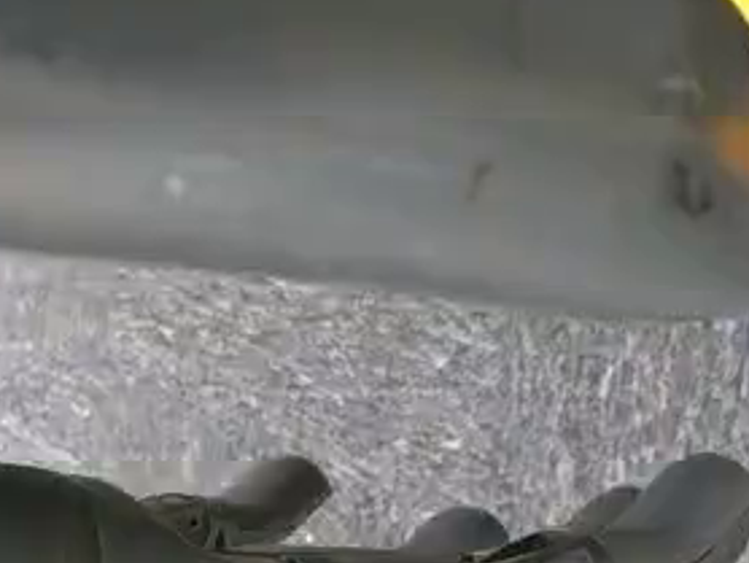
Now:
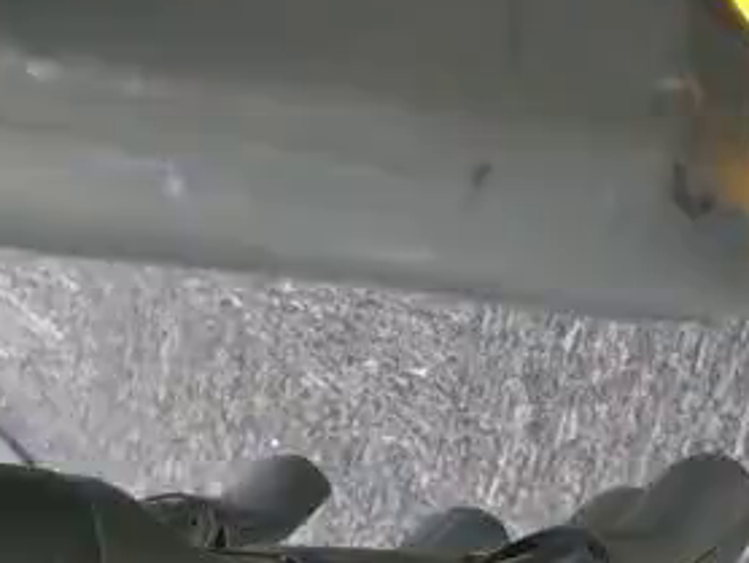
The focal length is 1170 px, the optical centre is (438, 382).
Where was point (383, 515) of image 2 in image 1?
out of view
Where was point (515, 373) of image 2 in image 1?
[551, 428]
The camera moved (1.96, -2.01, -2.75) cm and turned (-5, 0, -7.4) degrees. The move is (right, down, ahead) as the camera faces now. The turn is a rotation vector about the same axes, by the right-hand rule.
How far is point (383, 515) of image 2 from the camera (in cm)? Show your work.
Match in image 1: out of view, so can't triangulate
Depth by eye ≈ 83.1 cm
